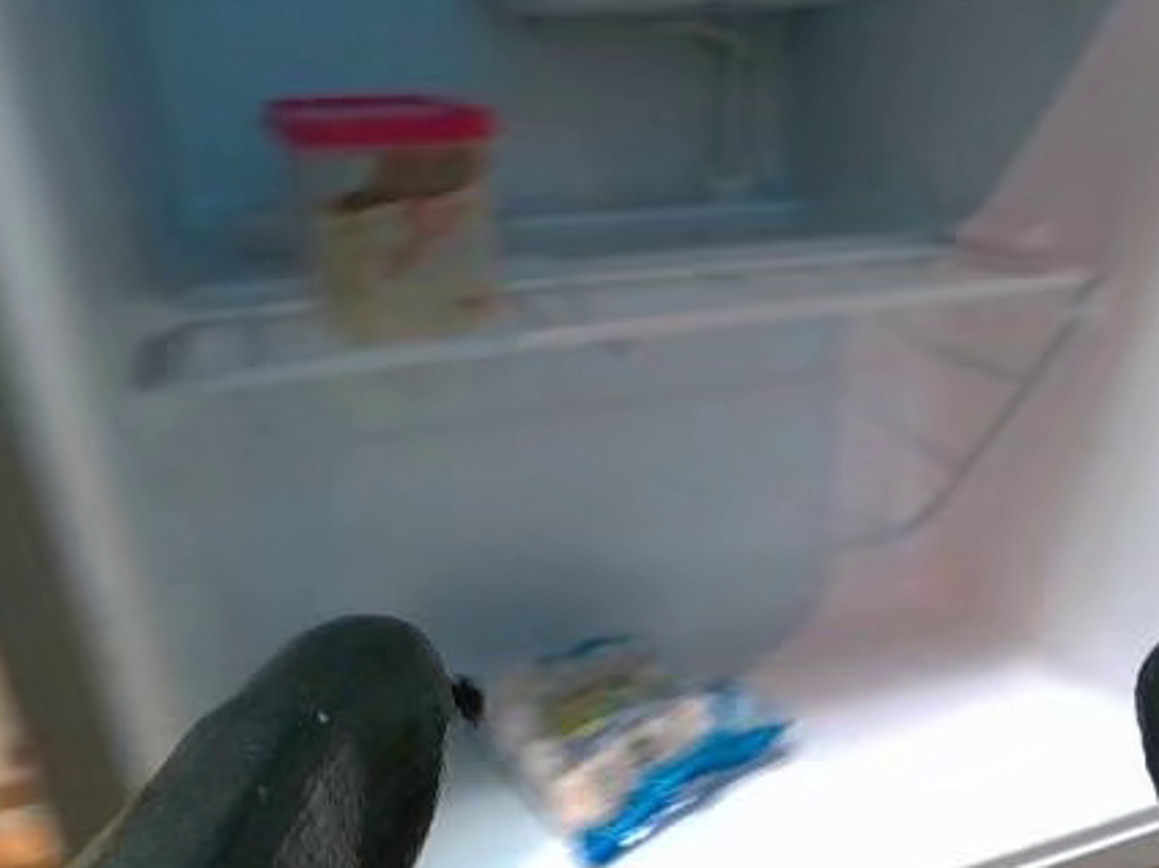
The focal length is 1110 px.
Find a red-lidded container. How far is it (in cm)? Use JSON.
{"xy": [393, 162], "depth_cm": 35.1}
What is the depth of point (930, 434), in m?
0.582
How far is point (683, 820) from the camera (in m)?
0.450
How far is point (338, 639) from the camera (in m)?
0.089
